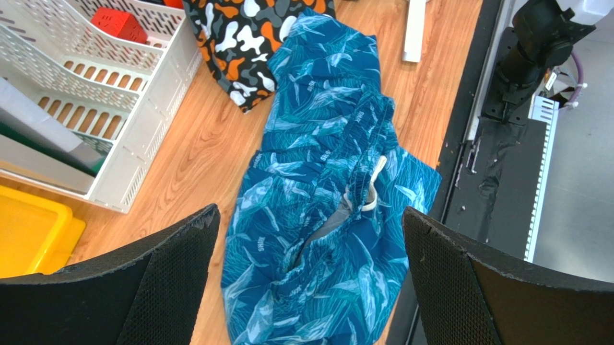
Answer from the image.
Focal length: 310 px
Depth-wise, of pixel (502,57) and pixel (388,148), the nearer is pixel (388,148).
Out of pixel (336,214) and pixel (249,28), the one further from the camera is pixel (249,28).
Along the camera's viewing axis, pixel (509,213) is 0.459 metres out.
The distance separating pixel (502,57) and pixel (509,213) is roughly 0.275 metres.
